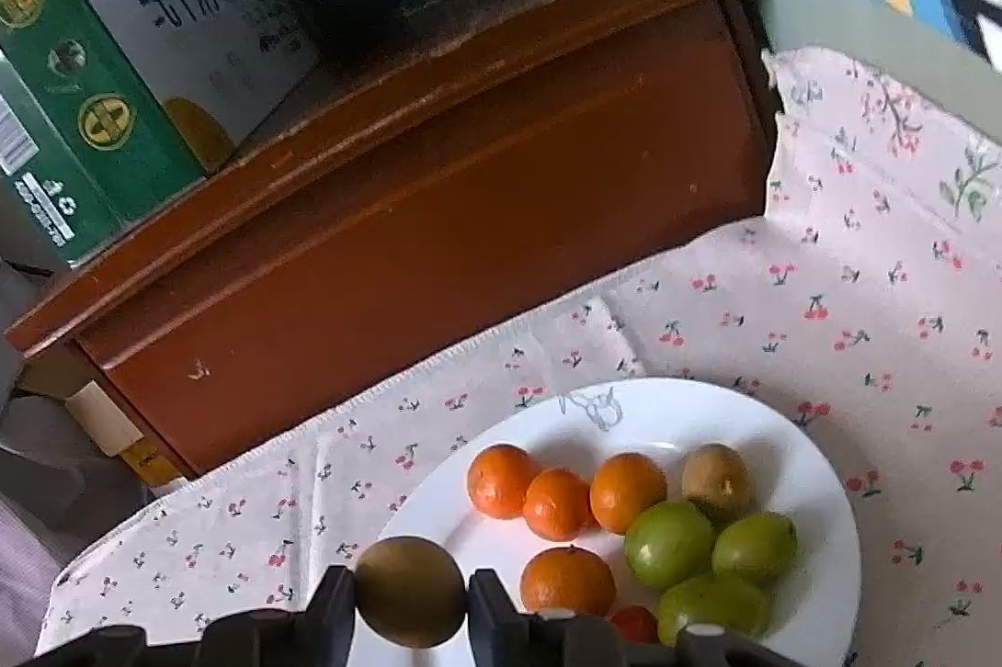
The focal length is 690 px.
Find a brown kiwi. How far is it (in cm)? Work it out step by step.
Position in the image: (413, 592)
Opposite edges: (410, 536), (410, 648)
Apparent span = 648 − 536 = 112 px
True span ≈ 2.3 cm
Distance = focal length × true span / apparent span = 690 × 2.3 / 112 = 14.2 cm
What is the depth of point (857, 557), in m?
0.184
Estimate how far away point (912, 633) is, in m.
0.168
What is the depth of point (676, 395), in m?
0.278
